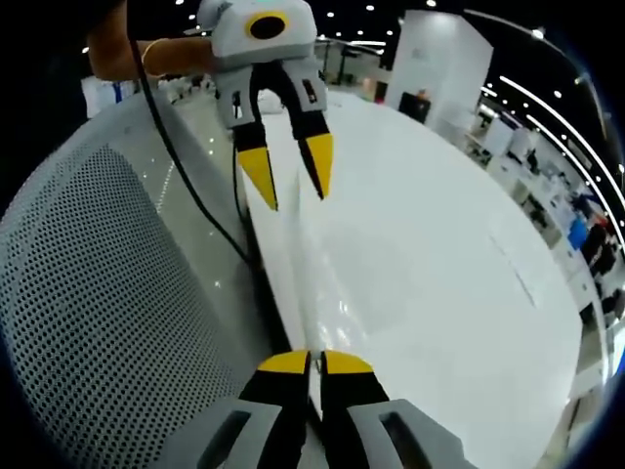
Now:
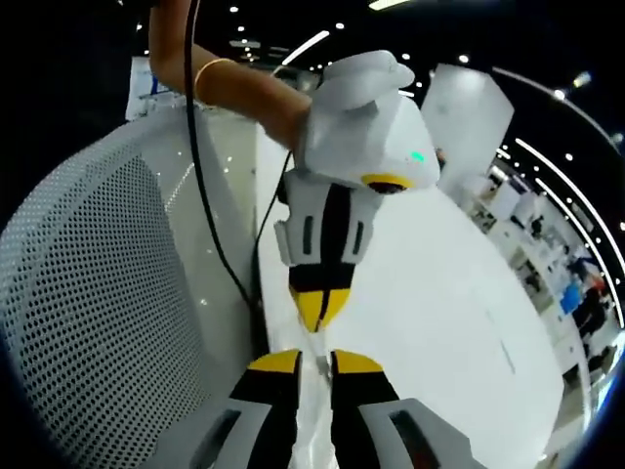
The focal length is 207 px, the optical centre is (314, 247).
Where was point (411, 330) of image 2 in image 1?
[423, 266]
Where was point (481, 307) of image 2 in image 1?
[491, 239]
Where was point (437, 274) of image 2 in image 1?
[440, 208]
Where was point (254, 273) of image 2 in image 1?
[248, 231]
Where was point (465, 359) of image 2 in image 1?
[483, 292]
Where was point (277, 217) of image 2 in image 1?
hidden
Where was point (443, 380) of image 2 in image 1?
[465, 316]
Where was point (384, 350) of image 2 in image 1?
[398, 290]
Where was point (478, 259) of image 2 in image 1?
[479, 192]
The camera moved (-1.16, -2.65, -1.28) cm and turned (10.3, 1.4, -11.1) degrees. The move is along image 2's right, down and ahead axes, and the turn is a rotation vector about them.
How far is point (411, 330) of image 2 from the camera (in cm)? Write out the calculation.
In image 1: (423, 266)
Lens distortion: too large to triangulate
Estimated depth ≈ 32.5 cm
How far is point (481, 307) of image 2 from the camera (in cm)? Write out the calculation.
In image 1: (491, 239)
Lens distortion: too large to triangulate
Estimated depth ≈ 43.1 cm
